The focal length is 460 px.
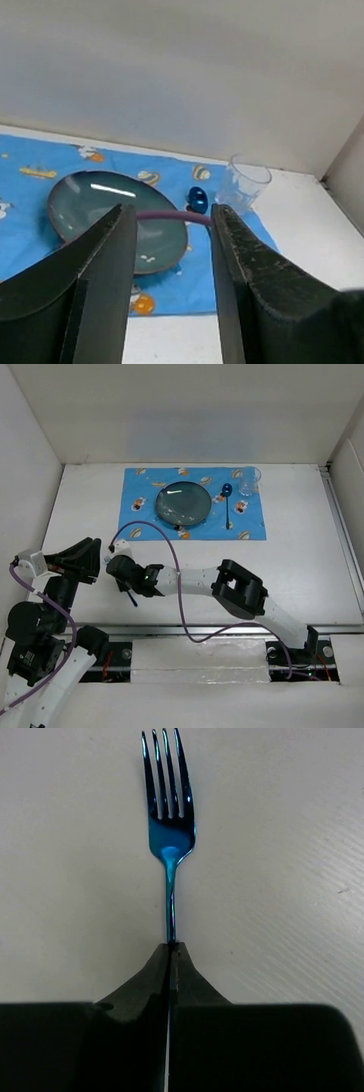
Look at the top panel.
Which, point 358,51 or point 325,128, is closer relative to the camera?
point 358,51

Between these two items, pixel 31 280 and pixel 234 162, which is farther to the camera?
pixel 234 162

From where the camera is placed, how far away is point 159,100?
0.864m

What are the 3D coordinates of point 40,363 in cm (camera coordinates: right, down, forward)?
(-1.9, 2.4, 6.2)

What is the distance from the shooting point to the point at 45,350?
0.209 ft

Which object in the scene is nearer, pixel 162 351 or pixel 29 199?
pixel 162 351

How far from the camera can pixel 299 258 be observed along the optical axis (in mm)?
842

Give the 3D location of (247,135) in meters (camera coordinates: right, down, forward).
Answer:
(0.142, -0.101, 0.995)

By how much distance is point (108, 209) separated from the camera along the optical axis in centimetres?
71.8

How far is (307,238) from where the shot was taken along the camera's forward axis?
0.910m

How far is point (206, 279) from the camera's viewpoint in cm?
69.6

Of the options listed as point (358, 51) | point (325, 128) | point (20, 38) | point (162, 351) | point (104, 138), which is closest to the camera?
point (162, 351)

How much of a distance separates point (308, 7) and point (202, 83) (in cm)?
24.3

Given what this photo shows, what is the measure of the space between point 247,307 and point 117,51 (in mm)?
749

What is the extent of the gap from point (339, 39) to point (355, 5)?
0.071 metres

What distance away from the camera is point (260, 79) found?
35.91 inches

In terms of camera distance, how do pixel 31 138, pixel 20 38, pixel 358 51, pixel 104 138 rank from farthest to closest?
pixel 358 51, pixel 104 138, pixel 31 138, pixel 20 38

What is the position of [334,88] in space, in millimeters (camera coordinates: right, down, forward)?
(335, -203, 998)

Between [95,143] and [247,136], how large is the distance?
1.099 ft

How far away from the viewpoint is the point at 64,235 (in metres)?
0.622

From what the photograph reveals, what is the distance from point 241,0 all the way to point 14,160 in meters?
0.466

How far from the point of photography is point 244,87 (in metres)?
0.912

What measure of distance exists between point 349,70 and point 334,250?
38.6 cm
